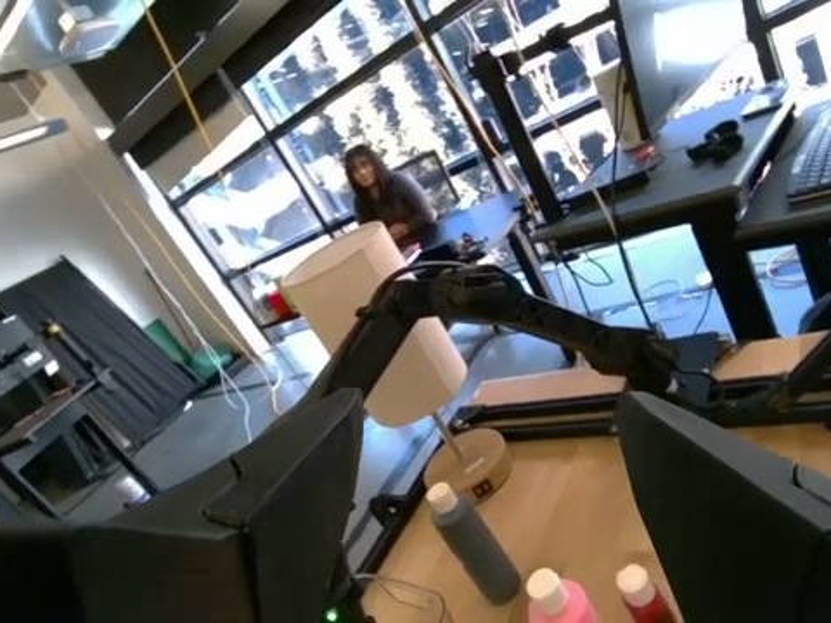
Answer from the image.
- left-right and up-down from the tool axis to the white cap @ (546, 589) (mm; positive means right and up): [+73, -293]
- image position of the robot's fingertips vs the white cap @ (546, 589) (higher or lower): higher
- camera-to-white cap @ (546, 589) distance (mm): 435
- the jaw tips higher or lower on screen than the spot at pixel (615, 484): higher
